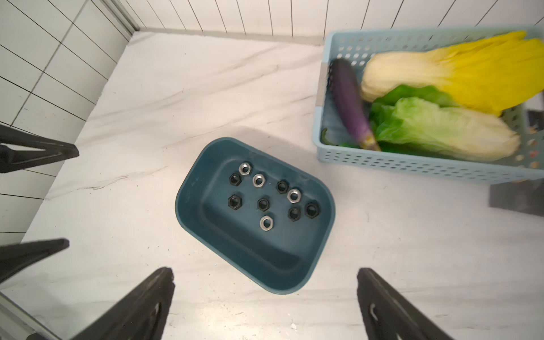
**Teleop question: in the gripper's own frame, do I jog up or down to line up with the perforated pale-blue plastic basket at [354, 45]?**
Up.

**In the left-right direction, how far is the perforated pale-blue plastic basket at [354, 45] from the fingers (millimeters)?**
Right 156 mm.

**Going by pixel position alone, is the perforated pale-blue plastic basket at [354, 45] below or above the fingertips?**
Above.

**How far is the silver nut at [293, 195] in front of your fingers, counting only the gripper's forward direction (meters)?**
About 0.234 m.

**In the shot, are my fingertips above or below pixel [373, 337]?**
Above.

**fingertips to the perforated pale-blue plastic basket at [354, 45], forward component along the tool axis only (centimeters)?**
About 33.5 cm.

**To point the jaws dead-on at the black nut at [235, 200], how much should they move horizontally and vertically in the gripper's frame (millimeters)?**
Left 60 mm, down 125 mm.

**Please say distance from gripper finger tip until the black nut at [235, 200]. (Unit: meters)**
About 0.280 m.

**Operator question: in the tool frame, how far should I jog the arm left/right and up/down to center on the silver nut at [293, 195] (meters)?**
Right 0.050 m, down 0.108 m.

